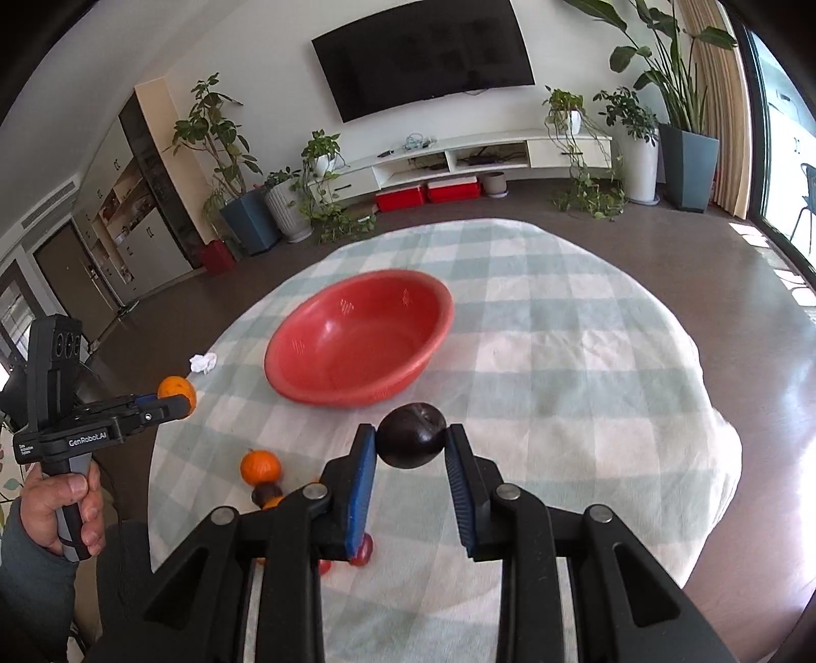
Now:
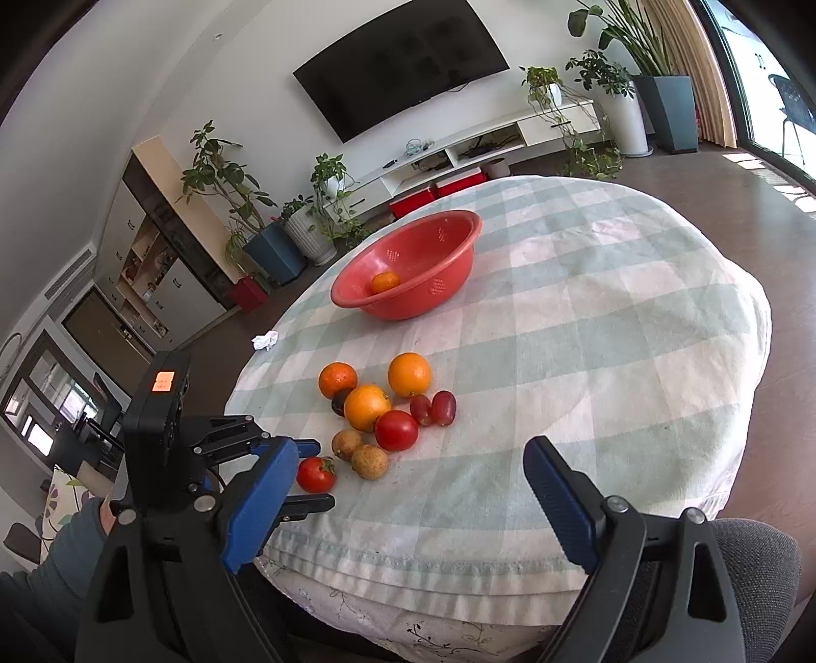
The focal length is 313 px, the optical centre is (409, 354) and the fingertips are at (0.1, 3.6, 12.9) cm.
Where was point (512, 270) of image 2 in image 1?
[474, 375]
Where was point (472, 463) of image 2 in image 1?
[377, 613]
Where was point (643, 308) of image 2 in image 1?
[605, 487]
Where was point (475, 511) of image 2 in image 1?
[372, 656]
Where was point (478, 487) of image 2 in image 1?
[378, 638]
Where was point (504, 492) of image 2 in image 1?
[400, 649]
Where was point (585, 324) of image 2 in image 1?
[534, 488]
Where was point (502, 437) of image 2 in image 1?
[410, 596]
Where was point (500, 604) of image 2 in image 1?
out of view
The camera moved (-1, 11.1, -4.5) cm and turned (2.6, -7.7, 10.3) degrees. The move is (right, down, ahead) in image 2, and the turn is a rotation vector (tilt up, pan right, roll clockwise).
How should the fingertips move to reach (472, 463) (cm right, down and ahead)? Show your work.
In image 1: (377, 613)
Lens distortion: too large to triangulate
Depth by eye ~ 19.5 cm
Right of the camera ~ 4.2 cm
Down from the camera ~ 7.2 cm
From the fingertips = (right, down, depth) - fingertips = (4.2, 7.2, 19.5) - (0.1, 3.6, 12.9) = (4.1, 3.6, 6.6) cm
Between the fingers? no
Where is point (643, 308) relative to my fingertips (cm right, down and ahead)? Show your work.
In image 1: (605, 487)
Lens distortion: too large to triangulate
Depth by eye ~ 19.6 cm
Right of the camera ~ 18.7 cm
Down from the camera ~ -3.6 cm
From the fingertips = (right, down, depth) - fingertips = (18.7, -3.6, 19.6) - (0.1, 3.6, 12.9) = (18.6, -7.2, 6.7) cm
Between the fingers? no
